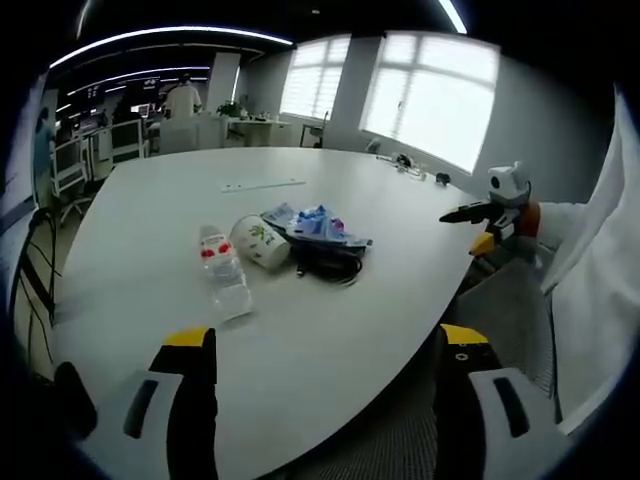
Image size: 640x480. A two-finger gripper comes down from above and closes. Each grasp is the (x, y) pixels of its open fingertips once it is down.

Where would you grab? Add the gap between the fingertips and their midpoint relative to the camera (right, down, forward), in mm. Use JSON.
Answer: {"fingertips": [[192, 265], [244, 256]], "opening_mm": 83, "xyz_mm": [-159, 34, 282]}

